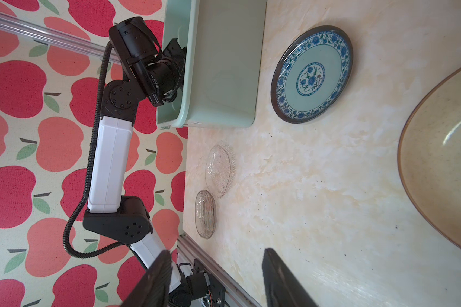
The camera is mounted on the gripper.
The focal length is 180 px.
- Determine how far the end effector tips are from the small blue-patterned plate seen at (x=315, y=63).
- It measures 345 mm.
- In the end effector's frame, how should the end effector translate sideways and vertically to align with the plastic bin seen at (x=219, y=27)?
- Go 12 mm to the right and 137 mm up.
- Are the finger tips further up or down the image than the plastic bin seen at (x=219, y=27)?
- The finger tips are further down in the image.
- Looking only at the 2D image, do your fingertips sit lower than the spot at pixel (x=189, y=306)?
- No.
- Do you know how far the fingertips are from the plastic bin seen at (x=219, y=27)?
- Something like 398 mm.
